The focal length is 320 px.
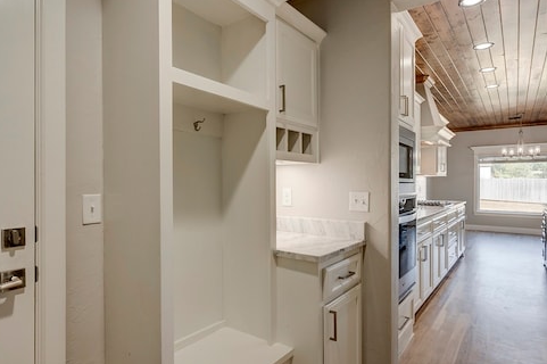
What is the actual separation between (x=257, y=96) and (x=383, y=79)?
34.0 inches

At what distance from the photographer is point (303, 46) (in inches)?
80.1

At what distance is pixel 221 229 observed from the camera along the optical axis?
1825 mm

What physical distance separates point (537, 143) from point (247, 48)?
863 cm

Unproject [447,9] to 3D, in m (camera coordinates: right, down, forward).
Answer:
(1.37, -1.36, 2.49)

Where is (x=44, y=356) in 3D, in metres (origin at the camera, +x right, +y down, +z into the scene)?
(-0.85, 0.65, 1.19)

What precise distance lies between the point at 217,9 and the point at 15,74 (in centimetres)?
93

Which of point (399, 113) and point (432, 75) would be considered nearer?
point (399, 113)

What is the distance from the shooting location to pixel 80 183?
4.28 ft

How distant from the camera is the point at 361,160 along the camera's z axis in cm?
203

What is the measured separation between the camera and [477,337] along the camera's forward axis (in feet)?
9.07

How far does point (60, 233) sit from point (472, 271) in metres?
5.26

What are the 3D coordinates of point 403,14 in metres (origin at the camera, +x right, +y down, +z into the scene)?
(0.91, -1.17, 2.22)

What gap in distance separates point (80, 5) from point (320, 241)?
168 centimetres

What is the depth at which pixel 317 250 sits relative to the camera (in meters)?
1.69

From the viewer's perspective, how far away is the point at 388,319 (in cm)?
194

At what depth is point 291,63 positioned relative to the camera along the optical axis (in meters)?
1.93

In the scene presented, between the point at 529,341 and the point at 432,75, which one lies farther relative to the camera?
the point at 432,75

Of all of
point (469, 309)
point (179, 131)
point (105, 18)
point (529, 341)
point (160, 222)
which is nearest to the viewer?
point (160, 222)

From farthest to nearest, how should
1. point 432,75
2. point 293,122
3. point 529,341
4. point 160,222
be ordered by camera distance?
point 432,75
point 529,341
point 293,122
point 160,222

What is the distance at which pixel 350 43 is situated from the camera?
208 cm

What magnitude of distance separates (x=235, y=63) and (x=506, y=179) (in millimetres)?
8923
